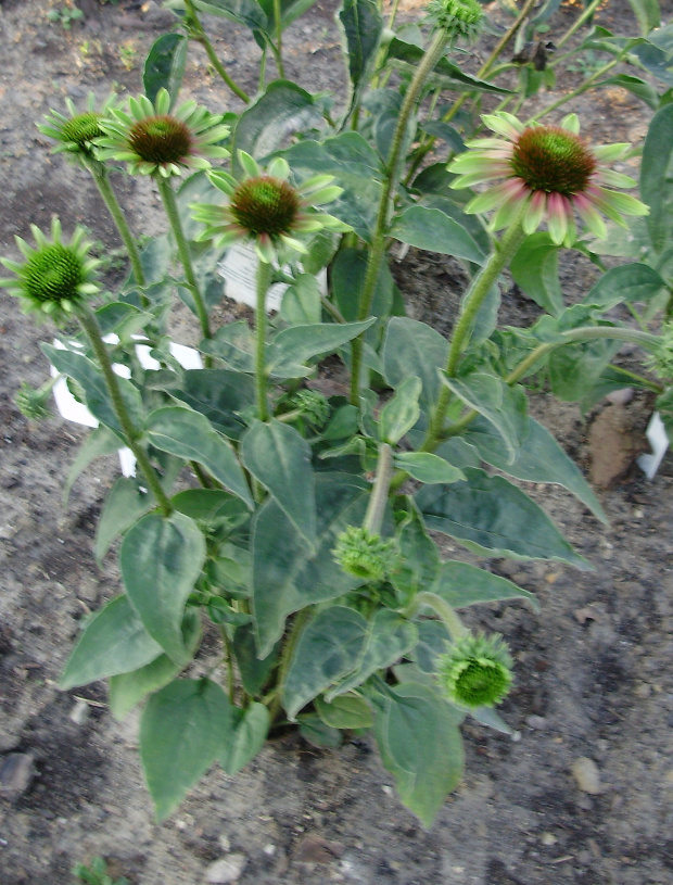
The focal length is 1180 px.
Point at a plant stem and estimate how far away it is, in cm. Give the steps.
Location: (386, 200)
Opposite edges: (351, 399), (439, 30)
Size in pixels = √((439 − 351)² + (399 − 30)²) = 379 px
True size ≈ 19.6 cm
Distance from the camera = focal length × true size ÷ size in pixels = 1180 × 19.6 ÷ 379 = 61.0 cm
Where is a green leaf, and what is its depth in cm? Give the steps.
Location: (297, 560)
Opposite edges: (258, 654), (347, 476)
Size in pixels = √((347 − 258)² + (654 − 476)²) = 199 px
True size ≈ 10.3 cm
Distance from the camera = focal length × true size ÷ size in pixels = 1180 × 10.3 ÷ 199 = 61.1 cm
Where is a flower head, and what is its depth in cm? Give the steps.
Location: (546, 177)
Opposite edges: (455, 157), (644, 203)
Size in pixels = √((644 − 455)² + (203 − 157)²) = 195 px
True size ≈ 8.7 cm
Distance from the camera = focal length × true size ÷ size in pixels = 1180 × 8.7 ÷ 195 = 52.6 cm
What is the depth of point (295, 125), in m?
0.709
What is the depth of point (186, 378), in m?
0.654
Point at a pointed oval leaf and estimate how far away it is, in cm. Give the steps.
Location: (494, 519)
Opposite edges: (418, 491), (587, 565)
Size in pixels = √((587 − 418)² + (565 − 491)²) = 184 px
True size ≈ 10.1 cm
Distance from the camera = focal length × true size ÷ size in pixels = 1180 × 10.1 ÷ 184 = 64.8 cm
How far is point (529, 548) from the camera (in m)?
0.634
